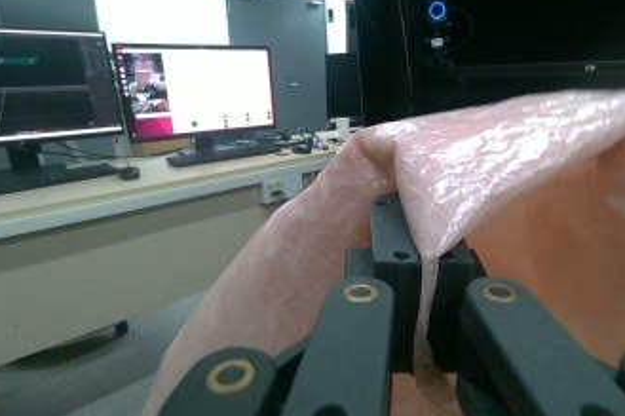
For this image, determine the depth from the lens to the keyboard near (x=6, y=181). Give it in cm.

123.7 cm

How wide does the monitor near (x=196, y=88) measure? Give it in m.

0.357 m

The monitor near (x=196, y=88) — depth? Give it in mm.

1612 mm

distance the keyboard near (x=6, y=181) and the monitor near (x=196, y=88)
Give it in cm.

68.6 cm

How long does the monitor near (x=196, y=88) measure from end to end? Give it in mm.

590 mm

